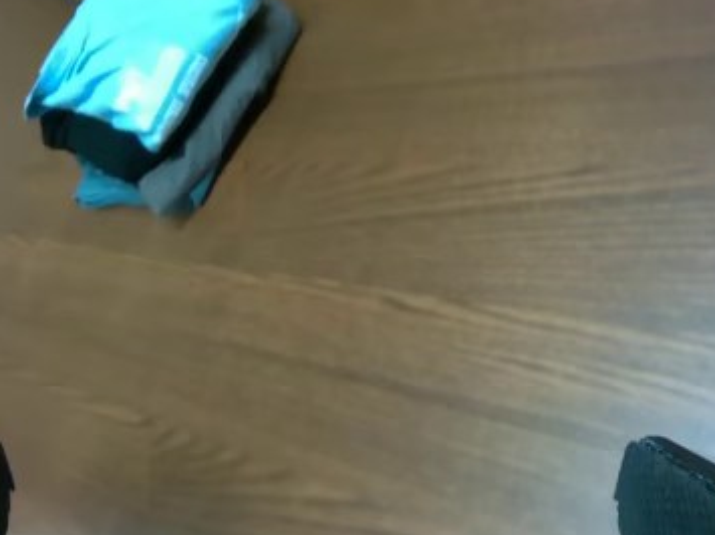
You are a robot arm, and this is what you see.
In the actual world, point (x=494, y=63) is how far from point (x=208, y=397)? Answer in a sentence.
That's roughly 40.4cm.
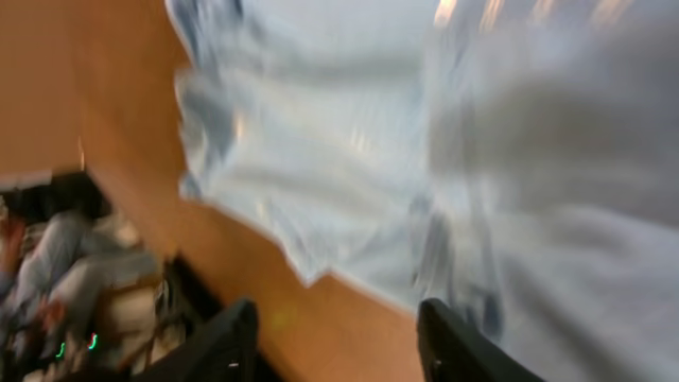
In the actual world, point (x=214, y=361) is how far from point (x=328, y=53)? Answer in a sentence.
That's roughly 18.5cm.
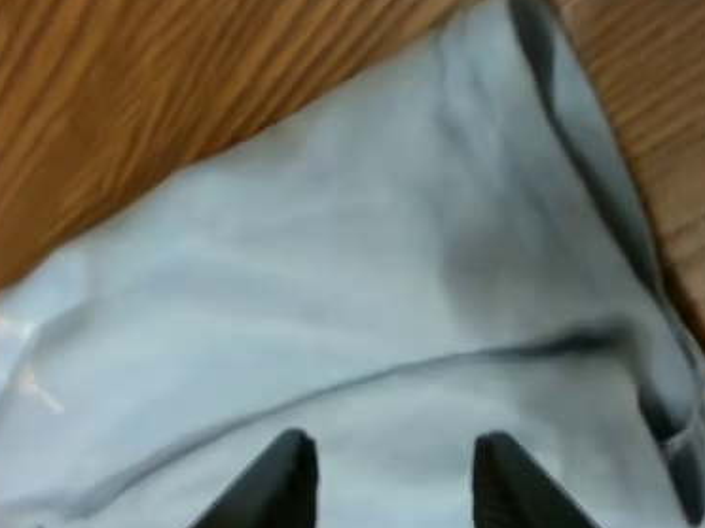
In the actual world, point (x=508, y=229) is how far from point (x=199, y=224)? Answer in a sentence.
That's roughly 8.4cm.
